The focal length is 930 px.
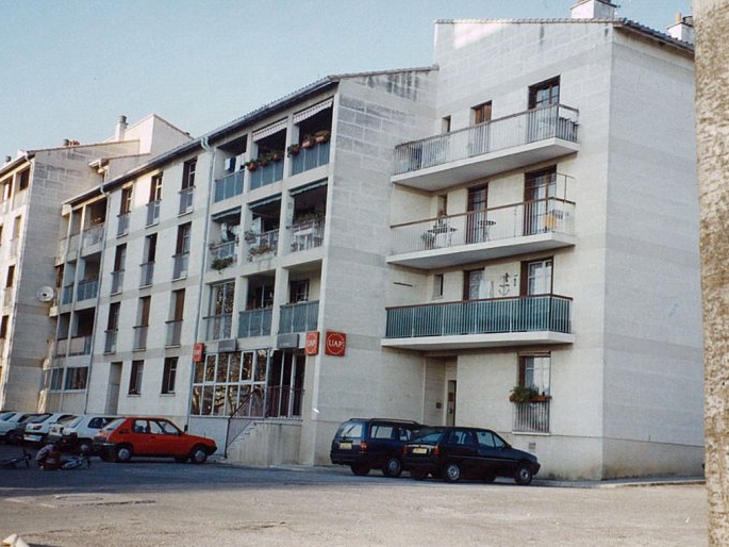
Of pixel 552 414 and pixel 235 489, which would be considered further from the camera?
pixel 552 414

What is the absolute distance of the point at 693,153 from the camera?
89.1ft

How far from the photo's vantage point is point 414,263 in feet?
98.6

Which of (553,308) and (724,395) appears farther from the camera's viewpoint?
(553,308)

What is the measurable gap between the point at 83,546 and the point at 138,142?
147ft

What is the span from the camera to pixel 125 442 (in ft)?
88.4

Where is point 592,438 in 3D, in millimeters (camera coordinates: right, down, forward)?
(5844, 4246, 23910)

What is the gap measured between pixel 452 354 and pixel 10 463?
14.0m

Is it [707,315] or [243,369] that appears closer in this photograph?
[707,315]

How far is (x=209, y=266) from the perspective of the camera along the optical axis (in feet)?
116

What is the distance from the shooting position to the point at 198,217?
1450 inches

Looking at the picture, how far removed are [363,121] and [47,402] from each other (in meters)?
25.2

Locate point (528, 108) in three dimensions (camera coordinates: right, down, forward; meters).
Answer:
(4.91, -4.96, 27.95)

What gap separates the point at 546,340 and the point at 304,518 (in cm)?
1419

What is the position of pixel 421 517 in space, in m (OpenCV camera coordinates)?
(0.77, 3.27, 12.51)

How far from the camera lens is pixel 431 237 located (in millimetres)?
29756

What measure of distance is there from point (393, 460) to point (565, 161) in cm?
980

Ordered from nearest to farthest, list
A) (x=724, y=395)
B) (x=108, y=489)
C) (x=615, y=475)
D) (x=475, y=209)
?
(x=724, y=395)
(x=108, y=489)
(x=615, y=475)
(x=475, y=209)

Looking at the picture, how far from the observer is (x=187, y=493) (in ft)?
49.3

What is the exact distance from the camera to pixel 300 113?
31844mm

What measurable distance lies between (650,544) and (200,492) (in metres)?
7.61

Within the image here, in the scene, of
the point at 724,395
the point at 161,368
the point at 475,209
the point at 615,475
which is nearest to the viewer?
the point at 724,395

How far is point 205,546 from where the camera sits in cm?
918
